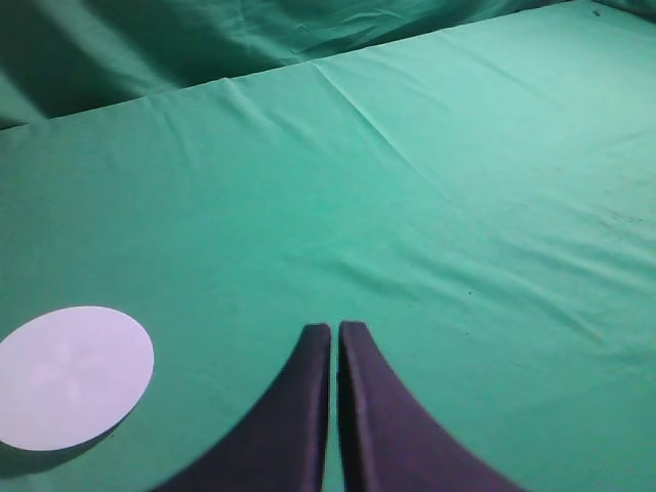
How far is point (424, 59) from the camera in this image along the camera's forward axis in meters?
0.762

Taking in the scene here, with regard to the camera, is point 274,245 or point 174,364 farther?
point 274,245

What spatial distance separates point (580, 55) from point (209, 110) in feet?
1.793

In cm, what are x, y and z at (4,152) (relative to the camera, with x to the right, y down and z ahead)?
(-38.7, -9.2, 60.9)

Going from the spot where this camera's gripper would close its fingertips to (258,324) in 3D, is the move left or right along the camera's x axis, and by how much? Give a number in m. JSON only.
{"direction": "left", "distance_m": 0.059}

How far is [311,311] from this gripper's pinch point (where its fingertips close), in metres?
0.302

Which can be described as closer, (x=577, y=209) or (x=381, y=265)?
(x=381, y=265)

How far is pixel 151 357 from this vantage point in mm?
390

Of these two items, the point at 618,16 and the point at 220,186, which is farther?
the point at 618,16

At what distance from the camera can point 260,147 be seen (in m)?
0.601

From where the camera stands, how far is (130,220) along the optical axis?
511mm

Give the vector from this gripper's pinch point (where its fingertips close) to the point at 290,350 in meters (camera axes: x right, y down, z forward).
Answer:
(-0.032, 0.062, 0.272)

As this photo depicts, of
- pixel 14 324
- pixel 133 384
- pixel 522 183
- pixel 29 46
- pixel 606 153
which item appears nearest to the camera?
pixel 133 384

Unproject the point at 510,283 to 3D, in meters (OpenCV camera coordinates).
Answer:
(0.157, 0.047, 0.434)

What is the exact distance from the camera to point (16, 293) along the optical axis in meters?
0.443

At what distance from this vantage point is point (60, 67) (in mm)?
656

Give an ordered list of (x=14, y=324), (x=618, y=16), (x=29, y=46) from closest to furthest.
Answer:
(x=14, y=324) < (x=29, y=46) < (x=618, y=16)

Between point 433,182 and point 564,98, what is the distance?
25.9 centimetres

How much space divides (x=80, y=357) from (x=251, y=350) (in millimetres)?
129

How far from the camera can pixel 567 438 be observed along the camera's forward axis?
13.21 inches

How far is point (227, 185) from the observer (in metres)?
0.550

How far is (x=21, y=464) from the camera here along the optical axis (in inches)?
13.15

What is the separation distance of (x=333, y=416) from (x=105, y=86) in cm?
70.2

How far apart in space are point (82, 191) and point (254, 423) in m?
0.542

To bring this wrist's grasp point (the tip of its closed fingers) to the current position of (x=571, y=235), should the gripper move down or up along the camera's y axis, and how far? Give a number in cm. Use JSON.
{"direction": "up", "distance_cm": 2.6}

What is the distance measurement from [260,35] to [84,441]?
600 millimetres

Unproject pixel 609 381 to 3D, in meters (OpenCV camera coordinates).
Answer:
(0.201, 0.109, 0.364)
